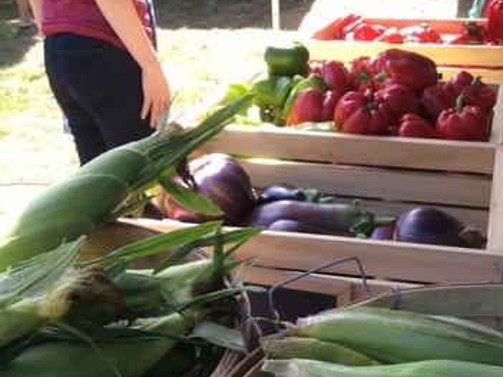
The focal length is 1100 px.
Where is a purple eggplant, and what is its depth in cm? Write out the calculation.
Location: (320, 215)
Edge pixels: (254, 211), (393, 221)
Span in pixels = sqrt((393 - 254)^2 + (221 - 211)^2) = 139 px
True span ≈ 16.5 cm
Depth = focal length * true span / span in pixels = 1100 * 16.5 / 139 = 130.6 cm
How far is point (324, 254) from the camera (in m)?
1.209
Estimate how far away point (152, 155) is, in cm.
105.7
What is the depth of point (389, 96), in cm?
153.1
